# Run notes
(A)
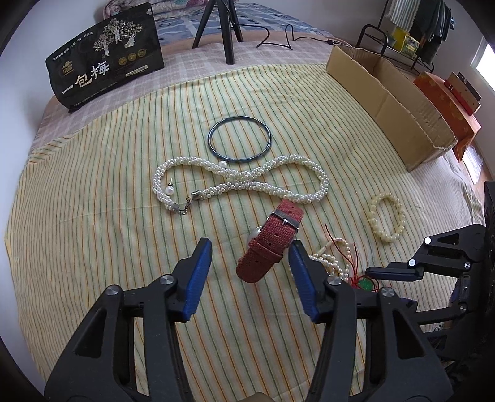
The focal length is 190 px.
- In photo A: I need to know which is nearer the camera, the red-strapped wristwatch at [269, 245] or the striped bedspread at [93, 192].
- The red-strapped wristwatch, I think.
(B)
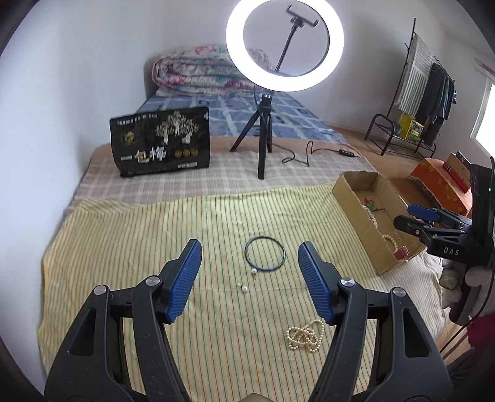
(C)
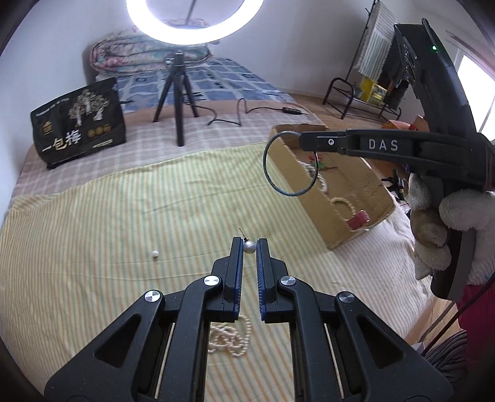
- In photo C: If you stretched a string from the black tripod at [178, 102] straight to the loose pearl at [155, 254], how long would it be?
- Around 0.302 m.
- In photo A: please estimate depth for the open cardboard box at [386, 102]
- Around 0.194 m.
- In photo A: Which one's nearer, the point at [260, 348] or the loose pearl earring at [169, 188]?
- The point at [260, 348] is in front.
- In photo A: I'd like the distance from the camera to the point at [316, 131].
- That's 0.217 m.
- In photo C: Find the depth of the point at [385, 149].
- Roughly 0.085 m from the viewpoint.
